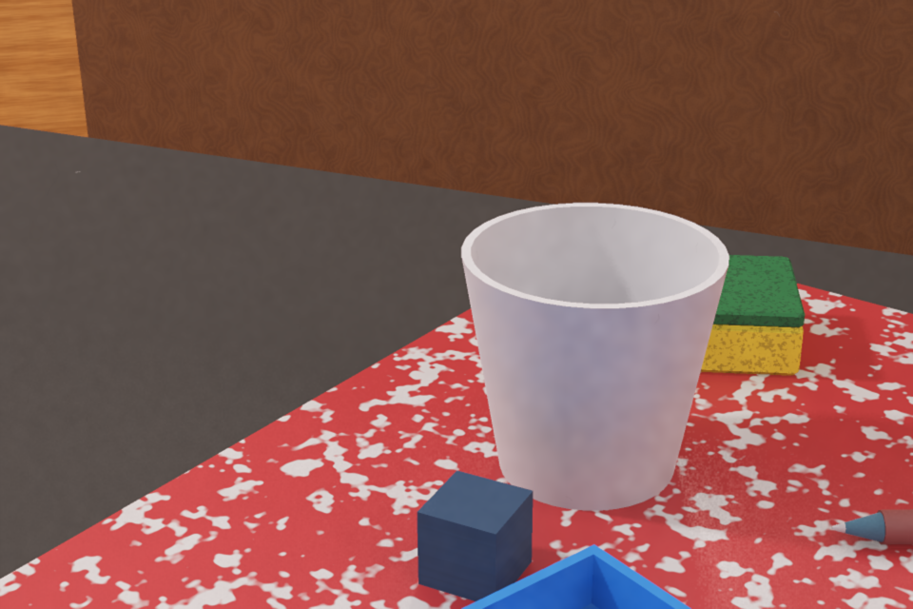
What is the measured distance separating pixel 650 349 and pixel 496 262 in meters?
0.076

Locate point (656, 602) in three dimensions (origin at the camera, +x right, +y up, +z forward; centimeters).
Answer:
(5.6, -8.4, 40.9)

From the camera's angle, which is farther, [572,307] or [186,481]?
[186,481]

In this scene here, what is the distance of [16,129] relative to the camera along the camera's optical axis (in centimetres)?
85.5

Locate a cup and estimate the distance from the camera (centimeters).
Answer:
(592, 364), 45.1 centimeters

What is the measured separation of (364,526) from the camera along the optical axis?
0.478 m

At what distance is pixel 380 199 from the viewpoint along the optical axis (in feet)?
2.457

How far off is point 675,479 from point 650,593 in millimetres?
97

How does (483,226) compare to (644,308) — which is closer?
(644,308)

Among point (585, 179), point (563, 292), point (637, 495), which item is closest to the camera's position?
point (637, 495)

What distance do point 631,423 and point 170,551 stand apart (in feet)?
0.504

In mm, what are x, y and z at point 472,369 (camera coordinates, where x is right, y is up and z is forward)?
(6, -26, 577)

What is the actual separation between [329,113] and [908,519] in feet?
2.148

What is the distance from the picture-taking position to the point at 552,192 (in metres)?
0.993

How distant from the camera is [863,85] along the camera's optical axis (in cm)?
88.2

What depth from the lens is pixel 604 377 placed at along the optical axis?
0.454 metres

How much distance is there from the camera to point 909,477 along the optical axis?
19.81 inches

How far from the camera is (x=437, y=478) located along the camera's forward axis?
0.505m
